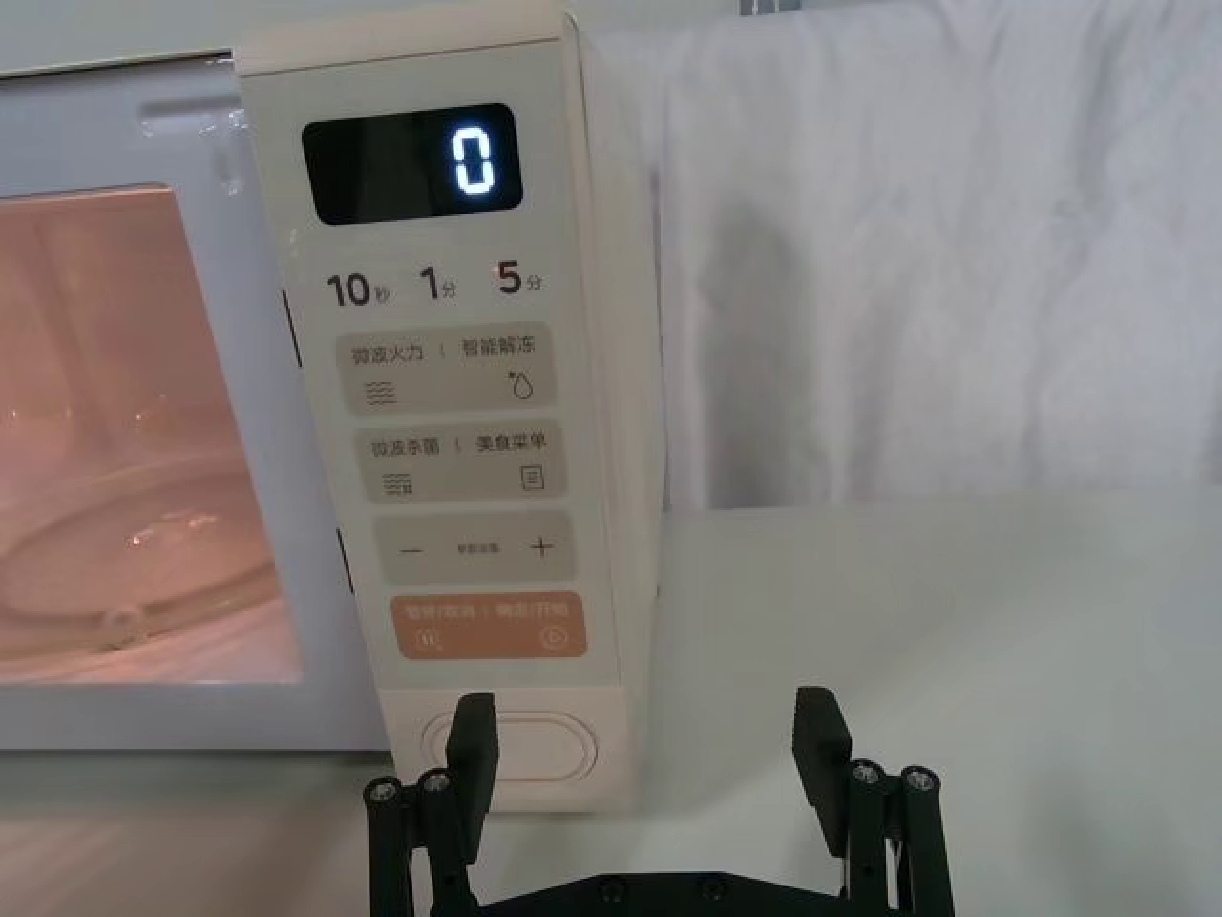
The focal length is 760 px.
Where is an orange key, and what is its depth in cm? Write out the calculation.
Pixel: (487, 625)
Edges: (396, 630), (585, 623)
Size in the image = √((585 - 396)² + (630 - 623)²) = 189 px
Real size ≈ 5.8 cm
Distance from the camera = focal length × real size / size in the image = 760 × 5.8 / 189 = 23.3 cm
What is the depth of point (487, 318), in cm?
19.4
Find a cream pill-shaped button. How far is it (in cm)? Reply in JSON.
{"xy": [524, 740], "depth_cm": 24.3}
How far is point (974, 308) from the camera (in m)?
0.516
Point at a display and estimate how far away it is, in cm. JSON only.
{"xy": [413, 161], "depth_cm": 18.1}
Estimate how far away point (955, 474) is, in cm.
55.9
